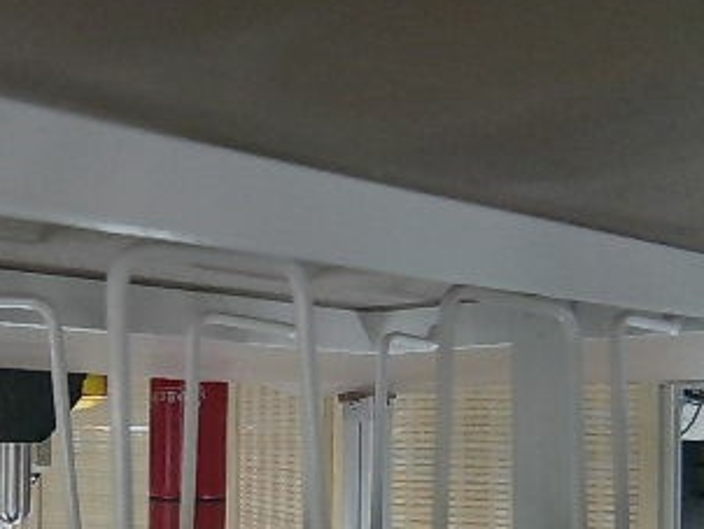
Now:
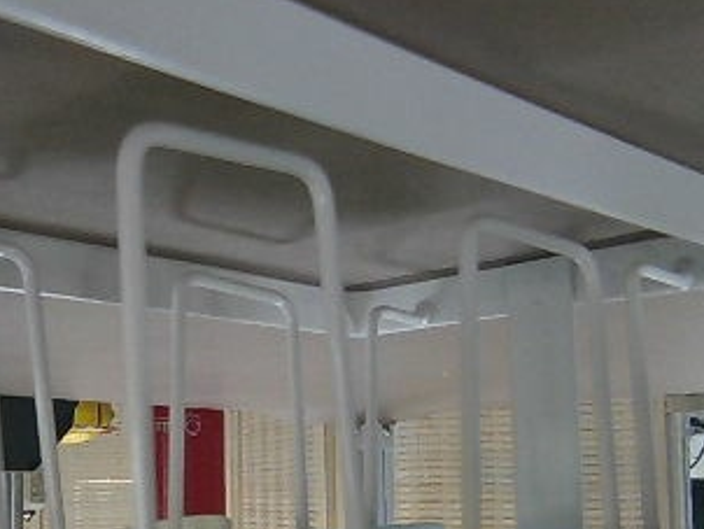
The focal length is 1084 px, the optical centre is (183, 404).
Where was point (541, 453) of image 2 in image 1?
[528, 479]
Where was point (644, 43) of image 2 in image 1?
[624, 175]
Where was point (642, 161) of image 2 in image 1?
[625, 247]
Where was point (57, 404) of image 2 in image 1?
[66, 377]
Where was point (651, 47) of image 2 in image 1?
[631, 178]
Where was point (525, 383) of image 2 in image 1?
[516, 412]
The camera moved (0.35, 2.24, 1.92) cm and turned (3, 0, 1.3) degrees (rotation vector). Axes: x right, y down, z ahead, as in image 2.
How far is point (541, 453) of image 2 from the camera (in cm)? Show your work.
In image 1: (528, 479)
Lens distortion: small
Corrected for the turn = (528, 479) rotated by (-3, 0, -1.3) degrees = (532, 528)
Shift in y = 528 − 453 = 75 px
Pixels from centre = 528 − 404 = 124 px
Depth = (focal length × move down − pixels from centre × move ahead) / shift = (1084 × 2.24 − 124 × 1.92) / 75 = (2428.16 − 238.08) / 75 = 2190.08 / 75 = 29.2 cm
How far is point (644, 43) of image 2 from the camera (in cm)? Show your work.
In image 1: (624, 175)
Lens distortion: small
Corrected for the turn = (624, 175) rotated by (-3, 0, -1.3) degrees = (615, 224)
Shift in y = 224 − 43 = 181 px
Pixels from centre = 224 − 404 = -180 px
Depth = (focal length × move down − pixels from centre × move ahead) / shift = (1084 × 2.24 − (-180) × 1.92) / 181 = (2428.16 − (-345.6)) / 181 = 2773.76 / 181 = 15.3 cm
